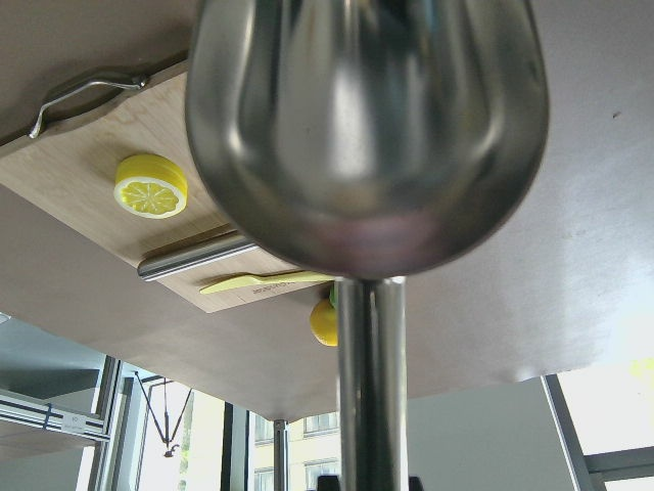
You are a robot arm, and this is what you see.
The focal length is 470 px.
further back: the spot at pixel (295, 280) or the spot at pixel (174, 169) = The spot at pixel (295, 280)
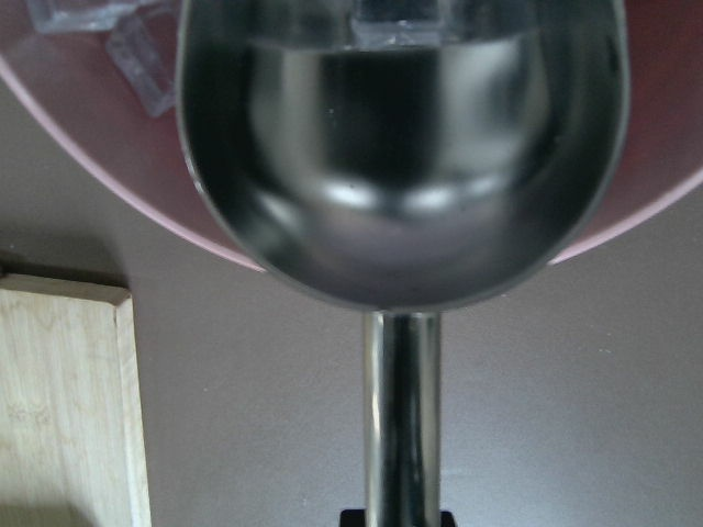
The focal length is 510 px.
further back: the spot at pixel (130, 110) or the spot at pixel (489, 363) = The spot at pixel (489, 363)
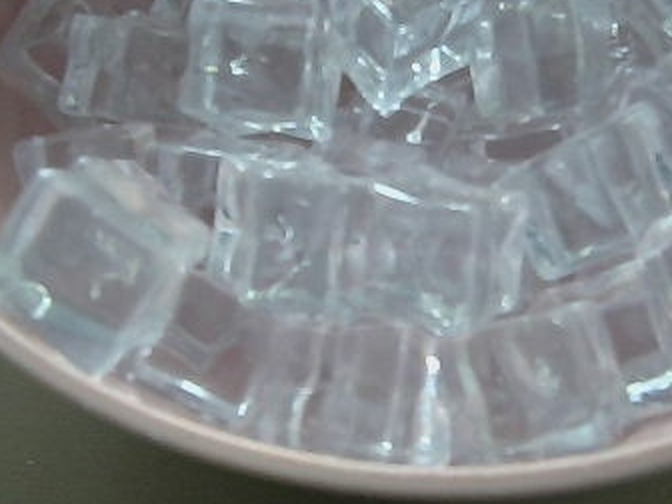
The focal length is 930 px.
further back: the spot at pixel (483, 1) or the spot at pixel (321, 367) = The spot at pixel (483, 1)
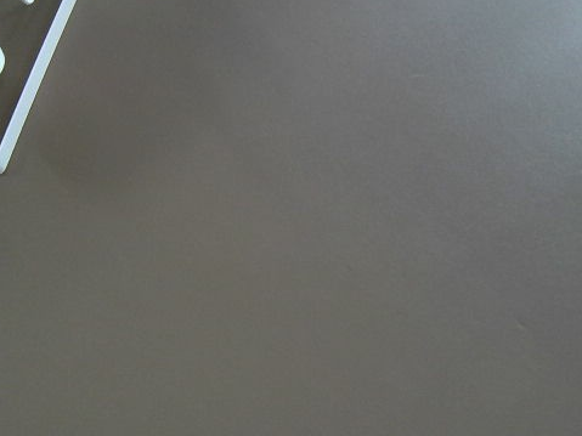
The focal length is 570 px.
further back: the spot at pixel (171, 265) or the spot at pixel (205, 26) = The spot at pixel (205, 26)
